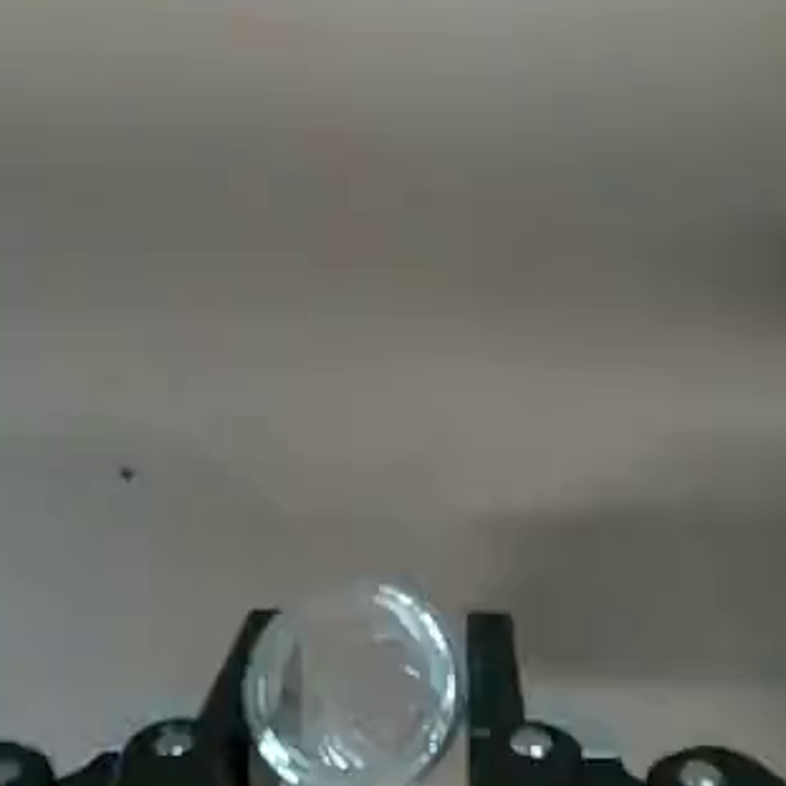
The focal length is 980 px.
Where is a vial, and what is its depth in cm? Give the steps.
Pixel: (355, 673)
Edge pixels: (256, 741), (458, 648)
Size in pixels = √((458 - 256)² + (741 - 648)²) = 222 px
Actual size ≈ 3.0 cm
Distance = focal length · actual size / size in pixels = 980 · 3.0 / 222 = 13.2 cm
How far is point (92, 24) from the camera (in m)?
0.252
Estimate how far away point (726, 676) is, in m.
0.217
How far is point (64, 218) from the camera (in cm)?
23.5
